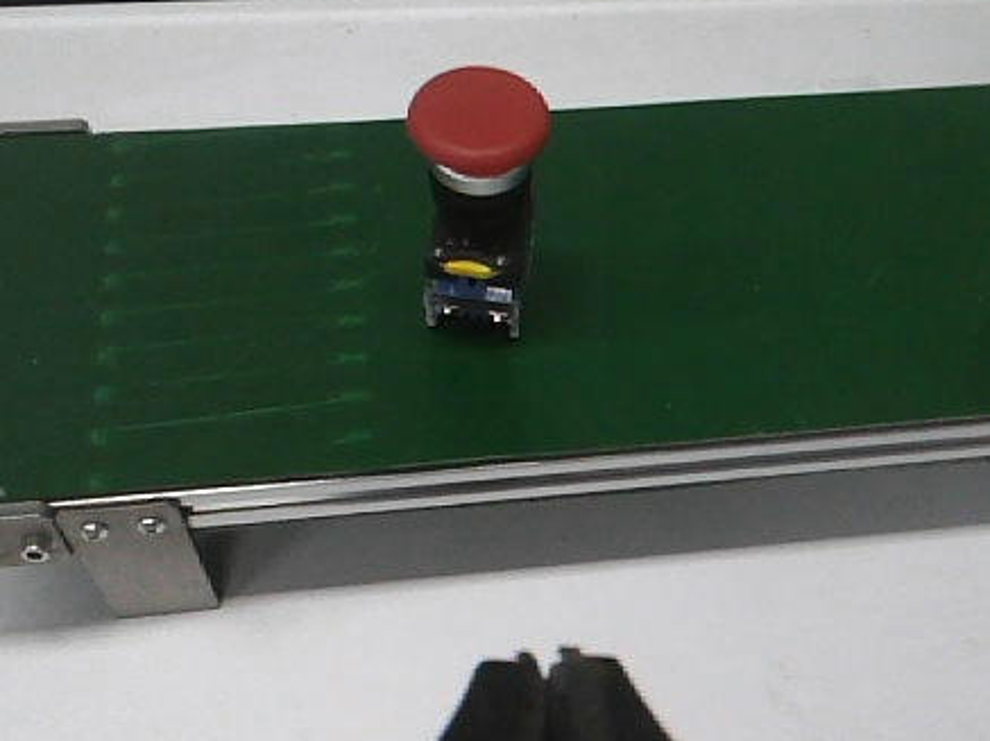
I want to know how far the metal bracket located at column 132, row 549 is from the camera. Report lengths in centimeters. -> About 33.0 centimeters
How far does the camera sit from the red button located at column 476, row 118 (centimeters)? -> About 29.2 centimeters
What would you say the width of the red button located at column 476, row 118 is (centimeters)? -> About 3.7 centimeters
